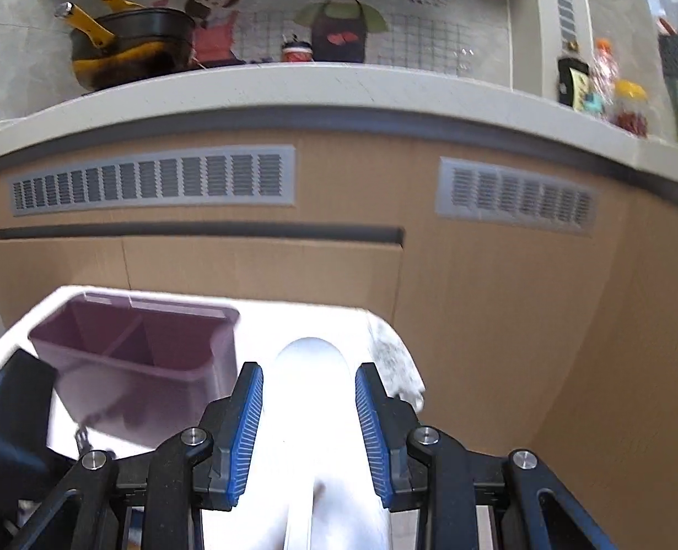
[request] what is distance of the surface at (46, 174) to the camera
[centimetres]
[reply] 41.4 centimetres
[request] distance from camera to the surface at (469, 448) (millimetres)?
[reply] 665 millimetres
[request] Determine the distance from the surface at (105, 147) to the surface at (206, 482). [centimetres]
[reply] 53.6 centimetres
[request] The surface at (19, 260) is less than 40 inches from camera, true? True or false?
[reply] true
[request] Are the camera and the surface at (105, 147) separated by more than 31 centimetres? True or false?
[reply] true
